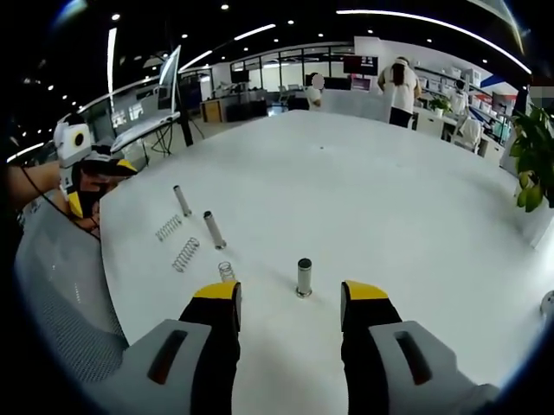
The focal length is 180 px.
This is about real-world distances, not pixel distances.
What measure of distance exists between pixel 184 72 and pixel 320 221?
21.199ft

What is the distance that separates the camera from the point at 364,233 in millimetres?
239

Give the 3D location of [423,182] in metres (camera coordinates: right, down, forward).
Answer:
(0.329, -0.052, 0.340)

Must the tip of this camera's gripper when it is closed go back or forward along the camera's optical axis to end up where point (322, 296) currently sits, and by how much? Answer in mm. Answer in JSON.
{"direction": "forward", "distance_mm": 48}

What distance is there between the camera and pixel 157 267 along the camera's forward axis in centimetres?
20.5

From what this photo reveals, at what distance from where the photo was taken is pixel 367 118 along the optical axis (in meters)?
0.915

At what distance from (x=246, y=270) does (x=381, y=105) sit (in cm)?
109.4

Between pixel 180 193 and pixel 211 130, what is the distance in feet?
13.436

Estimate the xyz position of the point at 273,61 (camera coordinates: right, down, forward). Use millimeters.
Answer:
(-344, -4440, 4407)

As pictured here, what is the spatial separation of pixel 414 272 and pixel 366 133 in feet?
2.046

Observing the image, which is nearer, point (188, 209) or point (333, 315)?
point (333, 315)

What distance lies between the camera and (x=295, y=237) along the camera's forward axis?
0.805 ft

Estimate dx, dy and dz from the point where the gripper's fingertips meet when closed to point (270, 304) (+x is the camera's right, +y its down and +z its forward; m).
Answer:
(-0.018, 0.042, 0.044)

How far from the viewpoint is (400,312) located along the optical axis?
14.1 cm

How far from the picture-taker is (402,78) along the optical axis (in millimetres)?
1450

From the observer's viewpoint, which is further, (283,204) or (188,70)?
(188,70)

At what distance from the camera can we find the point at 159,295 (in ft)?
0.561

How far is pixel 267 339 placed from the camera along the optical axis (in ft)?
0.457

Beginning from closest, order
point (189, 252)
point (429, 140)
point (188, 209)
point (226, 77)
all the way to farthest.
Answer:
point (189, 252)
point (188, 209)
point (429, 140)
point (226, 77)

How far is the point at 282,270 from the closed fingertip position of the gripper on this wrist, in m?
0.080

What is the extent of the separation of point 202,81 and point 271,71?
2.166m

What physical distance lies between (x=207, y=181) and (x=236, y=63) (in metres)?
6.658

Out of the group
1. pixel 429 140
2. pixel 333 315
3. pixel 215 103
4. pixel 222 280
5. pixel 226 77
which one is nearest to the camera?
pixel 333 315

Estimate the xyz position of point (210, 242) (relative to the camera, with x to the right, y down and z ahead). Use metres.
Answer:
(-0.105, 0.054, 0.245)

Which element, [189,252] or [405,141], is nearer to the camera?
[189,252]

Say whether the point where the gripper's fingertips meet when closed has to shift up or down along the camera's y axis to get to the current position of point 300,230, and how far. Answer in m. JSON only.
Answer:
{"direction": "up", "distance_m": 0.026}

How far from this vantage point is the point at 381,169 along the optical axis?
1.288 feet
